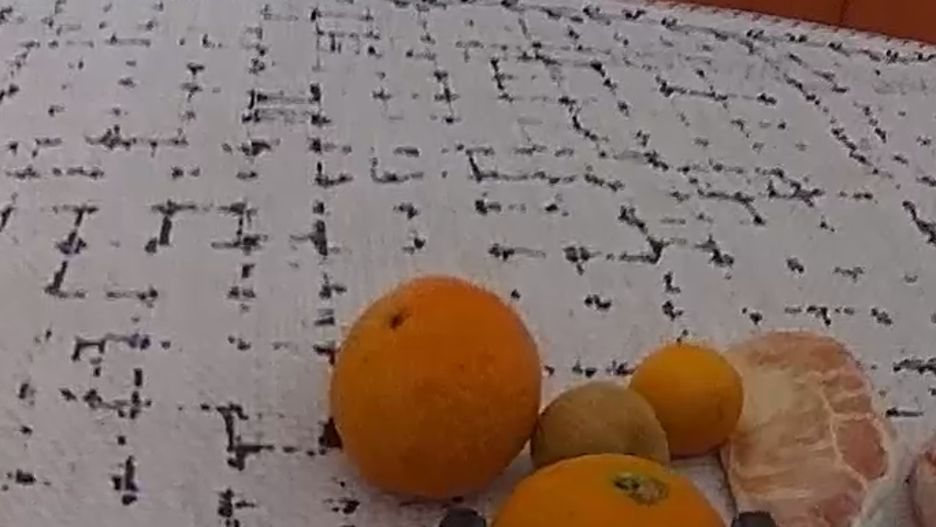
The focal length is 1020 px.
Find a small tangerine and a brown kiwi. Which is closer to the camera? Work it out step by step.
Small tangerine: at (687, 397), depth ~ 21.4 cm
Brown kiwi: at (598, 425), depth ~ 19.1 cm
Depths: 19.1 < 21.4
Closer to the camera: brown kiwi
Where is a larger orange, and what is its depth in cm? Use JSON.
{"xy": [437, 383], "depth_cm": 17.9}
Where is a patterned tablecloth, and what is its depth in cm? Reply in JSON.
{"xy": [78, 258], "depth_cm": 22.6}
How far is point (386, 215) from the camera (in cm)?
27.0
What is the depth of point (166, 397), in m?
0.195
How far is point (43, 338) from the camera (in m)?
0.199
